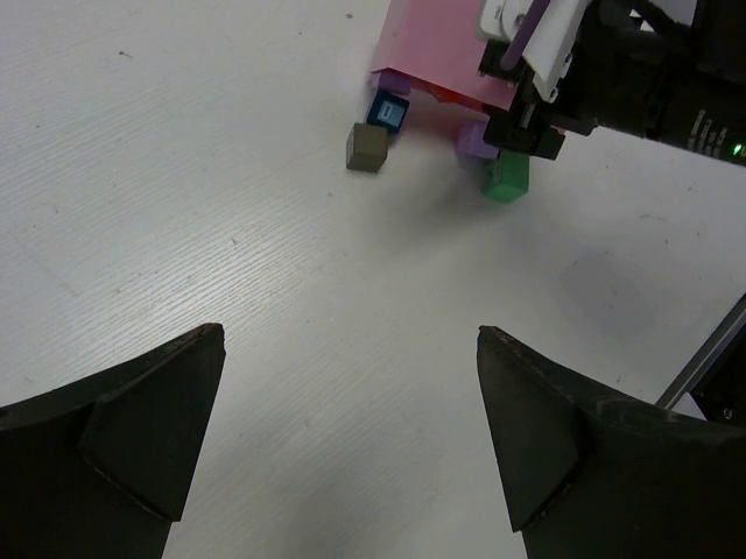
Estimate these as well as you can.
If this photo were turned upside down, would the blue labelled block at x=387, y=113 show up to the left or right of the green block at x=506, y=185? Right
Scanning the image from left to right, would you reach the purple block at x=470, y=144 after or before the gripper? After
